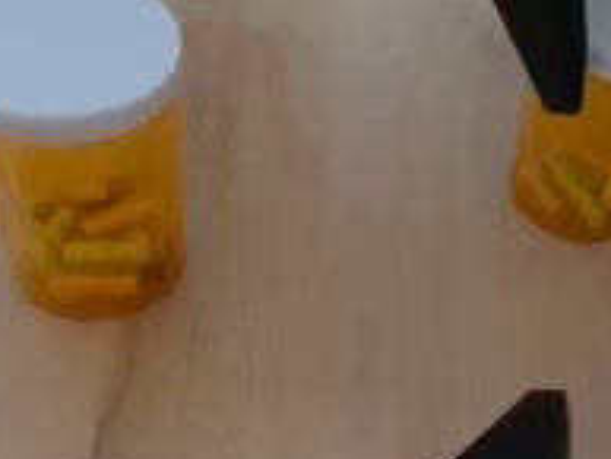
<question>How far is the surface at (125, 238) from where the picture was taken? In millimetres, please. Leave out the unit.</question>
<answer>237</answer>
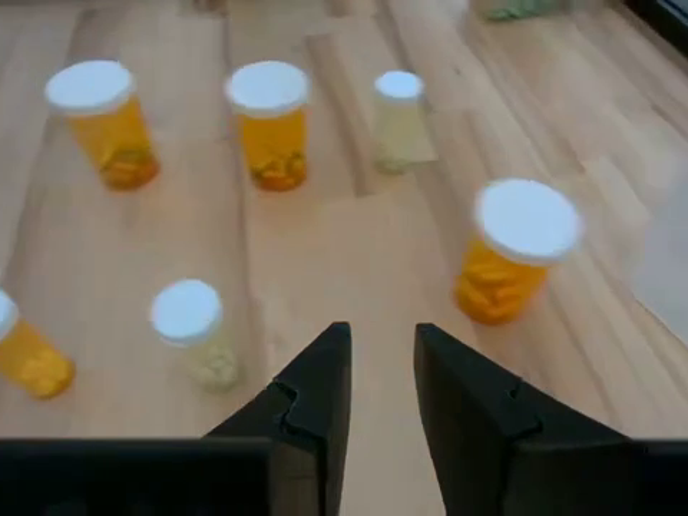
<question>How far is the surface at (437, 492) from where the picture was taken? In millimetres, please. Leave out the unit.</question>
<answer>197</answer>
